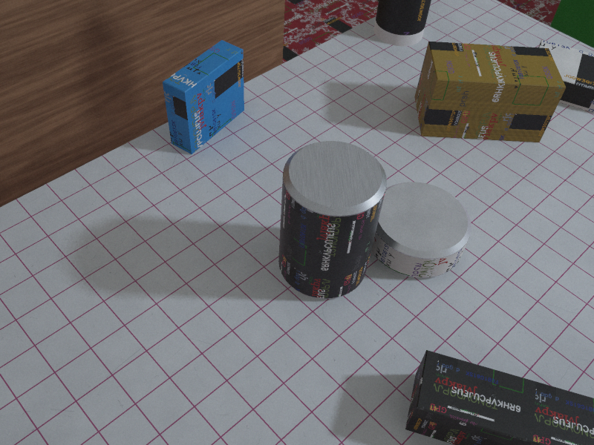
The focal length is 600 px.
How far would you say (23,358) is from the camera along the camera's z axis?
0.434 meters

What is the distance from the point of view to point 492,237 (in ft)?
1.747

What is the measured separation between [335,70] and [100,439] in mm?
462

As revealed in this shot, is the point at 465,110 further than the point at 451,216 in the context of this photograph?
Yes

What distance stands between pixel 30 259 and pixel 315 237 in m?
0.245

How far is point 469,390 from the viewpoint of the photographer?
1.296 ft

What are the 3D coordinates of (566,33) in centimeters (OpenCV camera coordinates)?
(93.8, -66.1, 207.5)

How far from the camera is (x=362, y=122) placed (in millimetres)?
626

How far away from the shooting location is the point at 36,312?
0.459 meters

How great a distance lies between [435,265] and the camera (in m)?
0.482

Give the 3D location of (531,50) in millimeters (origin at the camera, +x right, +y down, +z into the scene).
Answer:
(237, -175, 603)

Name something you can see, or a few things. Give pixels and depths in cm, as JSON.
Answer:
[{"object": "can", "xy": [420, 230], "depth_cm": 48.8}, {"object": "box", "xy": [205, 96], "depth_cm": 55.3}]

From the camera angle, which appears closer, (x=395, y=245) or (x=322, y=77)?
(x=395, y=245)

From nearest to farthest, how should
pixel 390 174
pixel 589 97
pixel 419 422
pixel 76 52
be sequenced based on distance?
pixel 419 422 < pixel 390 174 < pixel 589 97 < pixel 76 52

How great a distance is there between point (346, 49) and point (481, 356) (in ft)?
1.347

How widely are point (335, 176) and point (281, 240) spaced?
7.5 cm

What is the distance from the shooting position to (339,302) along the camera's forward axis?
480 millimetres

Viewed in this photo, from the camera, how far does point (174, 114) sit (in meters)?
0.553
